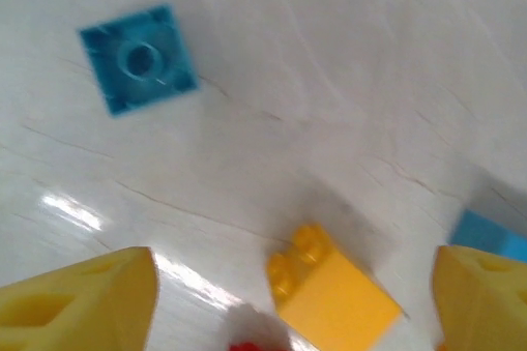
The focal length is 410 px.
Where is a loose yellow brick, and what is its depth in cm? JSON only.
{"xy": [343, 305], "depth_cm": 14.7}
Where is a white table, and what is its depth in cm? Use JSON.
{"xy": [379, 21], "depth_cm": 17.4}
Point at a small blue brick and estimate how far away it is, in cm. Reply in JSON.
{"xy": [139, 59], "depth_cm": 14.0}
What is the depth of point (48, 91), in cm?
15.3
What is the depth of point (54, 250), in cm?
15.8
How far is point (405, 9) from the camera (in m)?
0.175
